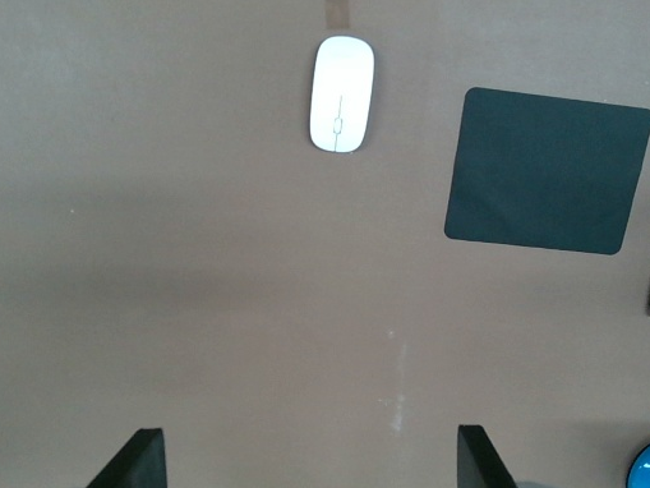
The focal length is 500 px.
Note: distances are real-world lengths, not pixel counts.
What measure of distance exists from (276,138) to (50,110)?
9.11 inches

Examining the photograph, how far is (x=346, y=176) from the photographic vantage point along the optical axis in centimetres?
53.1

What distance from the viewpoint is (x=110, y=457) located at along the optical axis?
0.618 m

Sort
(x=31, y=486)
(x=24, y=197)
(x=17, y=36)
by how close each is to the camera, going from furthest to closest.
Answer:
(x=31, y=486) → (x=24, y=197) → (x=17, y=36)

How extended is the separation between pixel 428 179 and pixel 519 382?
277 millimetres

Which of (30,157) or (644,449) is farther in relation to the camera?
(644,449)

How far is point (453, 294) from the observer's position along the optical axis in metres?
0.564

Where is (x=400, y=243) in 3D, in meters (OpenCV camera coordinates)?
(0.084, -0.001, 0.549)

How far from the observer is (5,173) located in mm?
531

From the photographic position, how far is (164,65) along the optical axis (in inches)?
19.83

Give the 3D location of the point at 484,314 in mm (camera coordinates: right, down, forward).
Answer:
(187, 83, 570)

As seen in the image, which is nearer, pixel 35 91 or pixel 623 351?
pixel 35 91

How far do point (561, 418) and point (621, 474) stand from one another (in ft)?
0.413

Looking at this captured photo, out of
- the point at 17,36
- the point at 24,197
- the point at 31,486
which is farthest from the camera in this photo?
the point at 31,486

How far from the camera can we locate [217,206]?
53.9 centimetres

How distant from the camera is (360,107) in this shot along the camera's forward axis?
19.93 inches

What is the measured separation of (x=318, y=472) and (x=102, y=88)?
50.9 cm

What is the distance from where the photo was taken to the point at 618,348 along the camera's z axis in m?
0.580

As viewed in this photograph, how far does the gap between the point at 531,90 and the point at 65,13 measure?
473 mm

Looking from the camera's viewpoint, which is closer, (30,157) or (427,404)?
(30,157)

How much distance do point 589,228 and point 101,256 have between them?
54.5 cm

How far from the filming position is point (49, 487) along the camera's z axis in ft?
2.063

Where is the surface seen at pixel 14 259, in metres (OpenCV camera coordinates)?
(-0.341, 0.018, 0.554)
